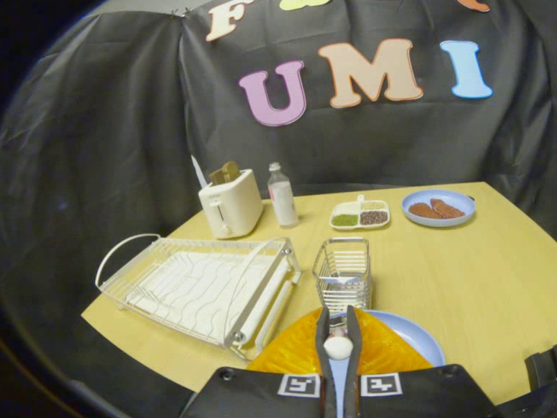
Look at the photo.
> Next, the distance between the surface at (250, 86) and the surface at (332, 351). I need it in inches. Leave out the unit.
41.3
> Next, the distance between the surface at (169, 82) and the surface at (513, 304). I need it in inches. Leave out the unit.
58.5
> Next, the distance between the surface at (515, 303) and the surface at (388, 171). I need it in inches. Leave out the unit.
27.0
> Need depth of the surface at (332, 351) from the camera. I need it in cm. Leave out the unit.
9.2
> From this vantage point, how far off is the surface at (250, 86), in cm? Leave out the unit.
88.6
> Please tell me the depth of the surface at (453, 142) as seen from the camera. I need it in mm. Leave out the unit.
629
